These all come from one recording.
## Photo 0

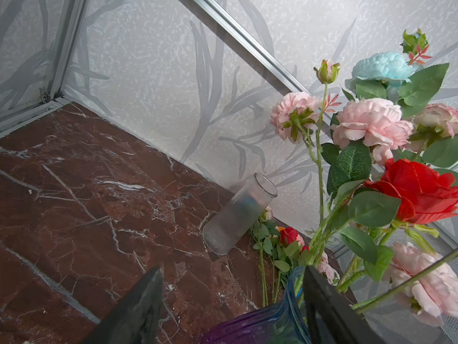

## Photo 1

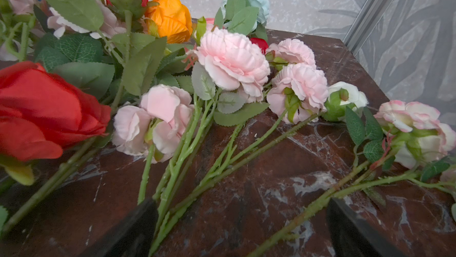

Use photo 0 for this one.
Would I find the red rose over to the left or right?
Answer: Right.
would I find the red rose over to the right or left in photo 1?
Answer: Left.
